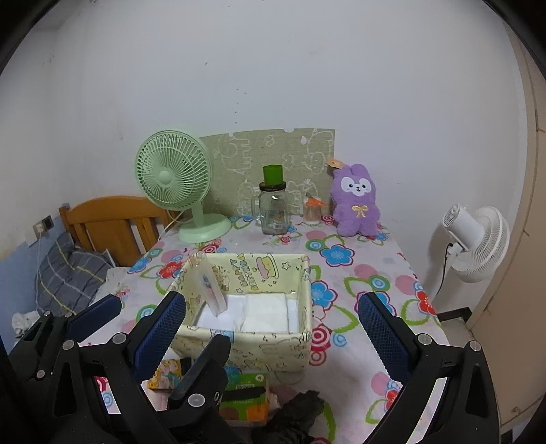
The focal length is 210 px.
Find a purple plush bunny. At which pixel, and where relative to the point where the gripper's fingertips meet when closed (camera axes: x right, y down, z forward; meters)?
(357, 202), offset (0.228, -0.122, 0.397)

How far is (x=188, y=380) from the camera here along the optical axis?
0.225ft

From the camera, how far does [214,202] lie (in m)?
0.714

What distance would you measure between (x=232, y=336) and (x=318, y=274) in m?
0.264

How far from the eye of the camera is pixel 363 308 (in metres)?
0.103

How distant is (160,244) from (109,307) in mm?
506

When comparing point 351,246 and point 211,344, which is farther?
point 351,246

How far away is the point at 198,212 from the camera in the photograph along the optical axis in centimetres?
60.3

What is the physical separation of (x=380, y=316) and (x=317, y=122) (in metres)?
0.602

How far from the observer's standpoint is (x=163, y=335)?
7.9 cm

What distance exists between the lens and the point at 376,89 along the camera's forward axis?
46.8 centimetres

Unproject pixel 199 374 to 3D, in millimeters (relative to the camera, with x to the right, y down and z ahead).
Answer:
(-32, 62, 74)

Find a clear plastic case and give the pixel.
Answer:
[213,290]

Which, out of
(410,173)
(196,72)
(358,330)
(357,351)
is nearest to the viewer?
(357,351)

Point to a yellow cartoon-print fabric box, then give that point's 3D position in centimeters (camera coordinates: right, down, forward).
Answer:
(246, 348), at (-2.9, 12.9, 21.1)

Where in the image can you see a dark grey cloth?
(300, 413)

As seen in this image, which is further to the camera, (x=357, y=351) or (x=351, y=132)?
(x=351, y=132)

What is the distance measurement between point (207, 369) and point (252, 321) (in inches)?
9.21

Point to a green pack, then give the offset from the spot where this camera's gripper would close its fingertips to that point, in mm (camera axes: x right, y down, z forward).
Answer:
[246, 393], offset (-30, 146, 60)

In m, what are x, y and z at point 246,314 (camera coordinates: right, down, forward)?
(-0.040, 0.127, 0.315)

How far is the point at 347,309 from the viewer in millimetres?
332

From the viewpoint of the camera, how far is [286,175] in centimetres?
64.3
